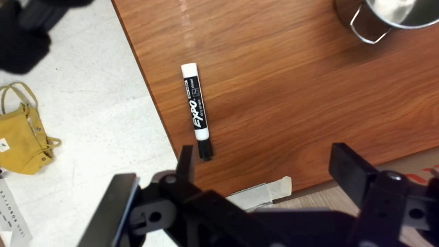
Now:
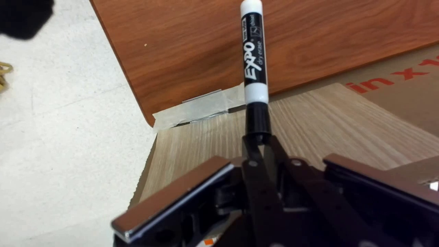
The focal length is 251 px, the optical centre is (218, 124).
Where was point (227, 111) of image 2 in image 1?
[272, 202]
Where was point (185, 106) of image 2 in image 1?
[233, 198]
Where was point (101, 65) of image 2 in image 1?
[138, 138]
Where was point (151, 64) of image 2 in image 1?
[205, 163]
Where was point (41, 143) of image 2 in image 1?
[76, 212]
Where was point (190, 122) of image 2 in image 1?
hidden
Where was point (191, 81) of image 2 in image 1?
[239, 176]
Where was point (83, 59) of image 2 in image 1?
[123, 133]
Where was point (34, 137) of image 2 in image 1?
[70, 206]
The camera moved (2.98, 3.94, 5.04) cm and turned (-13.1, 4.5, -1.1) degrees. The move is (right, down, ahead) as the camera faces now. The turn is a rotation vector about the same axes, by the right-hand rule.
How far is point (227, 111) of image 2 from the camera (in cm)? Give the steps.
In image 1: (272, 202)
Lens distortion: small
With the camera's turn undone = (272, 202) rotated by (13.1, -4.5, 1.1) degrees = (249, 142)
Parallax in y = 142 - 111 = 31 px
Pixels from centre = 142 - 124 = 18 px
Depth = (focal length * move down - pixels from centre * move ahead) / parallax = (251 * 3.94 - 18 * 5.04) / 31 = (988.94 - 90.72) / 31 = 898.22 / 31 = 29.0 cm
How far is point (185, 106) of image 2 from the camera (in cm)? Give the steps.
In image 1: (233, 198)
Lens distortion: small
With the camera's turn undone = (233, 198) rotated by (13.1, -4.5, 1.1) degrees = (212, 139)
Parallax in y = 139 - 106 = 33 px
Pixels from centre = 139 - 124 = 15 px
Depth = (focal length * move down - pixels from centre * move ahead) / parallax = (251 * 3.94 - 15 * 5.04) / 33 = (988.94 - 75.6) / 33 = 913.34 / 33 = 27.7 cm
